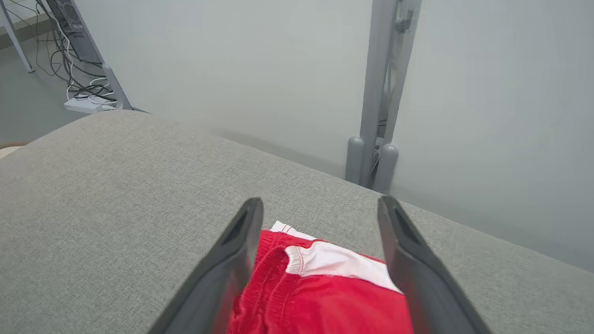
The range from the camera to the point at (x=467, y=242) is 312 millimeters.
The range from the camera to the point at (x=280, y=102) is 666 millimeters.
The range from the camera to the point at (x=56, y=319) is 250 millimeters.
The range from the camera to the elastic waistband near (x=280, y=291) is 234 millimeters.
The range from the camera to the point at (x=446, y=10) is 382 millimeters.
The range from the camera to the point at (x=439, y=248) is 305 millimeters.
